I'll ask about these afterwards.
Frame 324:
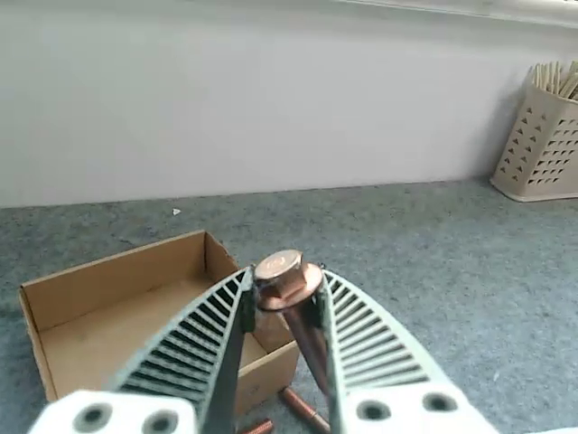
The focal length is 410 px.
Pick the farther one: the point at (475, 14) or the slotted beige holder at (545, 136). the slotted beige holder at (545, 136)
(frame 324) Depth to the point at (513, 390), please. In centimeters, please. 34.4cm
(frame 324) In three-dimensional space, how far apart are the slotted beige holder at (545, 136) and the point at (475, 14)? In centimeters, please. 21.0cm
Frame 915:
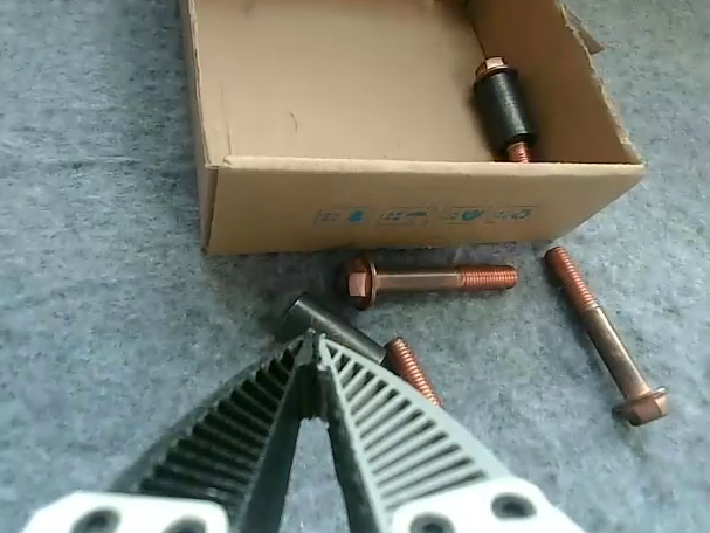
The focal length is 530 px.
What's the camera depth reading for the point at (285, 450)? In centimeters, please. 10.5cm
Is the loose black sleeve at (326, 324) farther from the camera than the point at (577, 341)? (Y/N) N
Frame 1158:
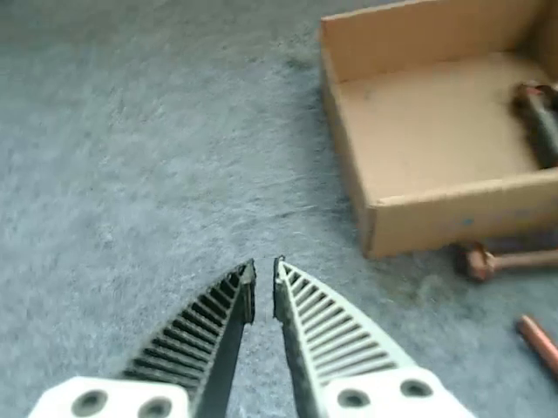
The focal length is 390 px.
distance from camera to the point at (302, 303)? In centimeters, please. 10.8cm
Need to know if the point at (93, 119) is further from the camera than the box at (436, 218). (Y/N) Y
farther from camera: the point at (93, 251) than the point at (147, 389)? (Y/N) Y
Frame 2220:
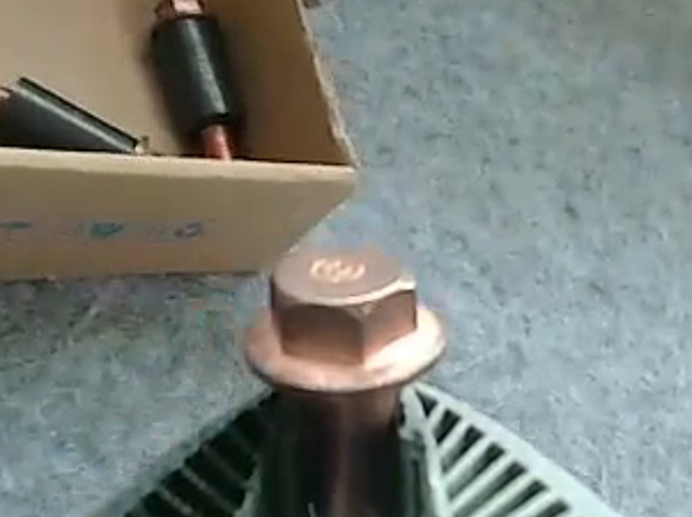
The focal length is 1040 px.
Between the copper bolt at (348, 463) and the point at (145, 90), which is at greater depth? the point at (145, 90)
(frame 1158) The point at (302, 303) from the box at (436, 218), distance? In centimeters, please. 10.1cm
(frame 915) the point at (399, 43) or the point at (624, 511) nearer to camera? the point at (624, 511)
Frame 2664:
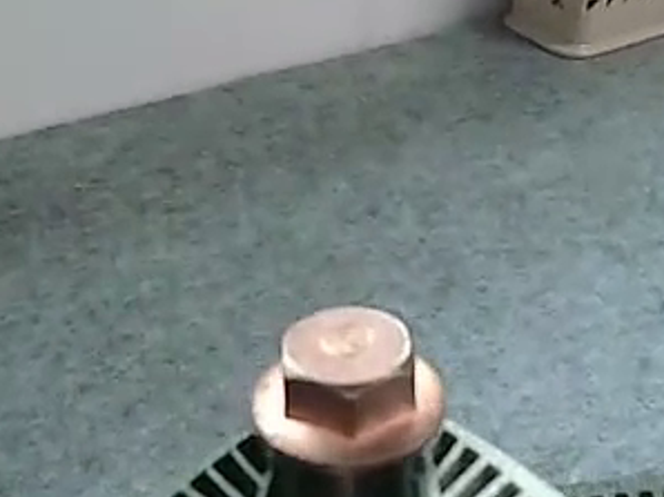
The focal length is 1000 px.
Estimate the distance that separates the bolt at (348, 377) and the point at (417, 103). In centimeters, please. 48.3cm
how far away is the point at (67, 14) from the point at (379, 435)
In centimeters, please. 43.7cm
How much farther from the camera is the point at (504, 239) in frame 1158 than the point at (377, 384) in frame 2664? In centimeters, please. 10.5cm
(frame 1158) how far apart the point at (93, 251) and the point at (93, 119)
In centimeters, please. 12.4cm
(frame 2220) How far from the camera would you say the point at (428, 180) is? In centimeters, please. 36.7cm
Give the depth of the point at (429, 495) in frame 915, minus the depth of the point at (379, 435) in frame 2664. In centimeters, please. -2.5cm
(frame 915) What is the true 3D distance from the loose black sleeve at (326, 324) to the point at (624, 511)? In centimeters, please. 12.5cm
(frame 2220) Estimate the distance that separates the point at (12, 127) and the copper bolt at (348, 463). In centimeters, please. 18.8cm
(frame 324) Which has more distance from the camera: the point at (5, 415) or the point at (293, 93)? the point at (293, 93)
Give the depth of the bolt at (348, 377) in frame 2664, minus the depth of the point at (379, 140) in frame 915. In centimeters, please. -12.5cm
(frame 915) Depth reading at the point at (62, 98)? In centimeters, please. 19.8cm
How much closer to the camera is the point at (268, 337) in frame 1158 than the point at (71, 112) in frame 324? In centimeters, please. 22.3cm
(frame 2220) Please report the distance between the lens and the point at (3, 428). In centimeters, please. 24.1cm
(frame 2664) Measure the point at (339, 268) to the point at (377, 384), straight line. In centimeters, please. 33.4cm
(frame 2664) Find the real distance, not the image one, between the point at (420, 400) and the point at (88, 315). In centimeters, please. 31.0cm
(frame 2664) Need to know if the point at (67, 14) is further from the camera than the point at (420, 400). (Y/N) Y
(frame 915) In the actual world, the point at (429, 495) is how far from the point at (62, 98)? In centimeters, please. 19.5cm
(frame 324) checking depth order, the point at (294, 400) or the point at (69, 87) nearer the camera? the point at (294, 400)
